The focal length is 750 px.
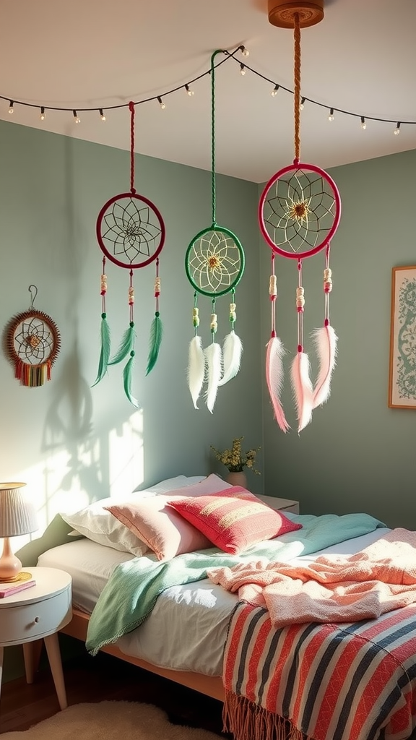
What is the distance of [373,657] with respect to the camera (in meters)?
2.37

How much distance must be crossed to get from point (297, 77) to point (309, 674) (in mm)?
1932

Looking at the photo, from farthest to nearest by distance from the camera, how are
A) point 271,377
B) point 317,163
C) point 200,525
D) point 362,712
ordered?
point 317,163 → point 200,525 → point 271,377 → point 362,712

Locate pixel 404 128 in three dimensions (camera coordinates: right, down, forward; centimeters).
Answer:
(97, -120, 374)

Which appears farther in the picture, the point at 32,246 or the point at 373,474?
the point at 373,474

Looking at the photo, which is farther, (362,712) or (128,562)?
(128,562)

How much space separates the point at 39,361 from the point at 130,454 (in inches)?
30.8

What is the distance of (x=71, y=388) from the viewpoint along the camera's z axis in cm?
382

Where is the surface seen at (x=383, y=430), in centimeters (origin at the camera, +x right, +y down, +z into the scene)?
(102, 35, 439)

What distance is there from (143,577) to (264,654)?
710mm

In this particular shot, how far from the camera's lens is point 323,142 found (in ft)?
13.0

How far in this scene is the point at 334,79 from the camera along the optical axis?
3.00 metres

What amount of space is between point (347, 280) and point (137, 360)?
1.36 meters

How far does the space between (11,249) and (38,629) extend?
171 centimetres

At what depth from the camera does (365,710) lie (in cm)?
229

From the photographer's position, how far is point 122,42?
8.50 ft

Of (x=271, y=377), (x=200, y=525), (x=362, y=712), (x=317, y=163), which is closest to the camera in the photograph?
(x=362, y=712)

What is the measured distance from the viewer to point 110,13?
237 cm

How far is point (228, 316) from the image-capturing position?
188 inches

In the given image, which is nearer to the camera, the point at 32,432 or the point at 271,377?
the point at 271,377

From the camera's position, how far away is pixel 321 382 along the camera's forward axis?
2.73 m

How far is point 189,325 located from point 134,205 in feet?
2.67

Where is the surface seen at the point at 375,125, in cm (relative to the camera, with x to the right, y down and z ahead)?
(82, -119, 367)
